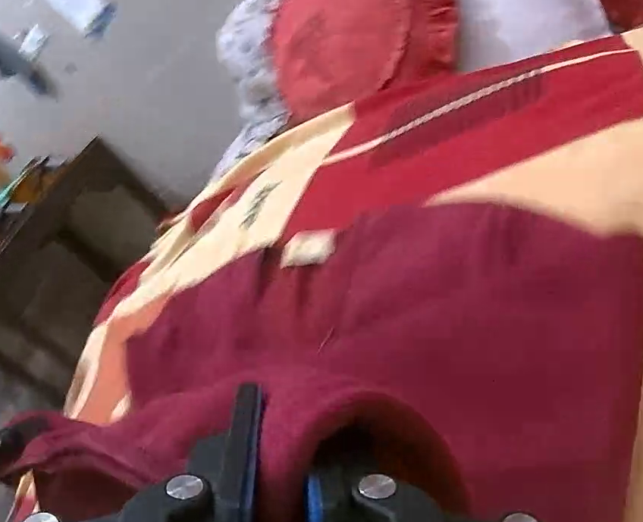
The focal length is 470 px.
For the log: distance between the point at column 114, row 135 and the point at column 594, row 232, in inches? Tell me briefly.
Close to 74.8 inches.
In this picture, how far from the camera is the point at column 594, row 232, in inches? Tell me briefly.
I'd say 7.9 inches.
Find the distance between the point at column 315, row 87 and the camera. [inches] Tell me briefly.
It's about 28.8 inches away.
